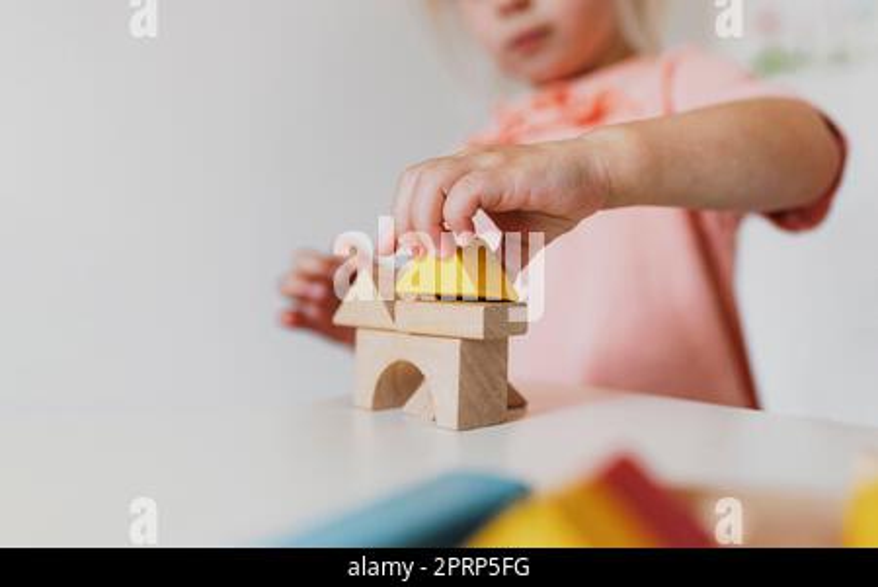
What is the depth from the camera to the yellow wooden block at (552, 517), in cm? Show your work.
Opposite edges: (470, 540), (660, 540)
True size across the view ≈ 6.8 cm
Size in pixels = 660 - 470 = 190 px
Focal length ≈ 770 px
Distance from the camera = focal length · true size / size in pixels = 770 · 6.8 / 190 = 27.6 cm
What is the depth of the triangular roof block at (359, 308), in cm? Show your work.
Opposite edges: (334, 313), (394, 315)
True size across the view ≈ 3.7 cm
Size in pixels = √((394 - 334)² + (315 - 313)²) = 60 px
Distance from the camera = focal length · true size / size in pixels = 770 · 3.7 / 60 = 47.5 cm
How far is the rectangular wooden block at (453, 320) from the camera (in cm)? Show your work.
Opposite edges: (393, 320), (528, 322)
True size across the view ≈ 7.2 cm
Size in pixels = √((528 - 393)² + (322 - 320)²) = 135 px
Distance from the camera = focal length · true size / size in pixels = 770 · 7.2 / 135 = 41.1 cm
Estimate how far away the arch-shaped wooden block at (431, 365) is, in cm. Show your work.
Opposite edges: (355, 375), (508, 386)
True size across the view ≈ 8.4 cm
Size in pixels = √((508 - 355)² + (386 - 375)²) = 153 px
Distance from the camera = focal length · true size / size in pixels = 770 · 8.4 / 153 = 42.3 cm
